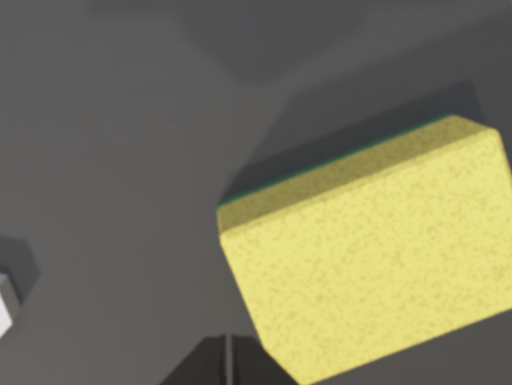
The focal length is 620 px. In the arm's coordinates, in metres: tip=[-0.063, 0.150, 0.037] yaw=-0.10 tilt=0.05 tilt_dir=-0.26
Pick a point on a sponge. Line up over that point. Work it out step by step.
Sponge: at (380, 247)
Where the gripper would land: (209, 183)
Offset right in the image: about 0.057 m
Offset up in the image: about -0.013 m
Image right, in the arm's axes = (cos(yaw), sin(yaw)) = (cos(-0.10), sin(-0.10)) = (0.995, -0.100)
Image up, in the arm's axes = (-sin(yaw), cos(yaw)) = (0.100, 0.995)
Move = offset right * image right + offset up * image up = 0.057 * (0.995, -0.100) + (-0.013) * (0.100, 0.995) = (0.055, -0.019) m
Goal = tip + move = (-0.063, 0.150) + (0.055, -0.019) = (-0.008, 0.131) m
Distance to move = sqrt(0.055^2 + (-0.019)^2) = 0.058 m
Already lined up (within 0.02 m)? 0.058 >= 0.02, so no
